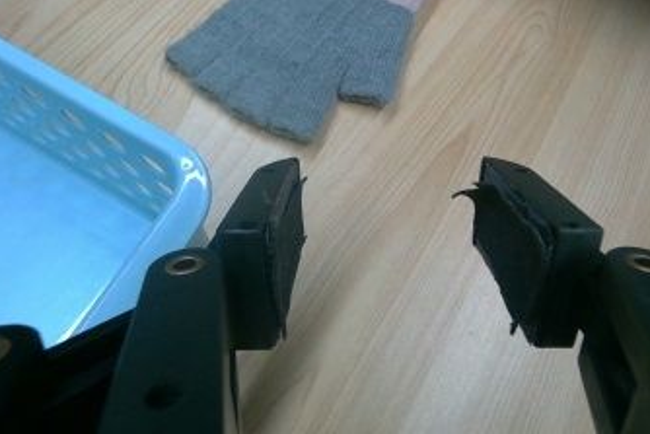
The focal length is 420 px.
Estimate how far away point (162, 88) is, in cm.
21.8
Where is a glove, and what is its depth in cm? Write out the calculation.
Location: (300, 45)
Edge pixels: (168, 54), (403, 54)
Apparent size = 403 − 168 = 235 px
Physical size ≈ 12.7 cm
Depth = focal length × physical size ÷ apparent size = 420 × 12.7 ÷ 235 = 22.7 cm
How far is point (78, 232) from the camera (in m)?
0.18
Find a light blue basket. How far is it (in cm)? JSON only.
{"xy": [78, 187], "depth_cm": 19.0}
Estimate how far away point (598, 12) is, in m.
0.29
